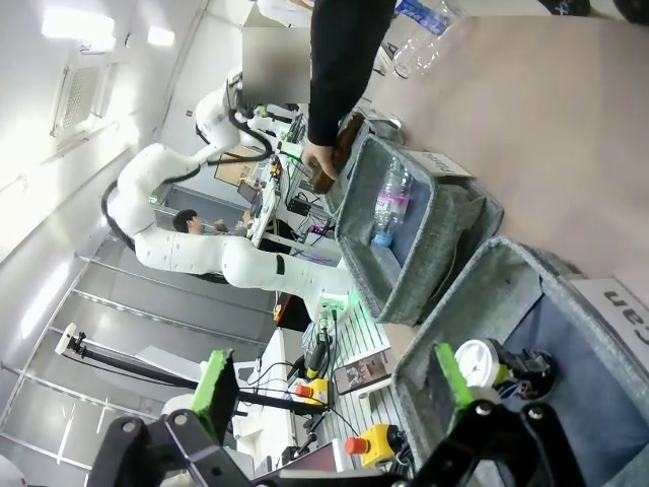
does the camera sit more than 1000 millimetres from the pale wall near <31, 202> Yes
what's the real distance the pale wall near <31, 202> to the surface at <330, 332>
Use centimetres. About 288.8 centimetres apart.
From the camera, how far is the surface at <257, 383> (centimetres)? The camera is 127.1 centimetres from the surface at <257, 383>.
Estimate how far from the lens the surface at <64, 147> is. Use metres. The camera is 2.733 metres from the surface at <64, 147>.
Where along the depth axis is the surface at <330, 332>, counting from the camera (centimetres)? Estimated at 111.0 centimetres.
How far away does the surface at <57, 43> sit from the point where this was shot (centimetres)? 185.9 centimetres, roughly.
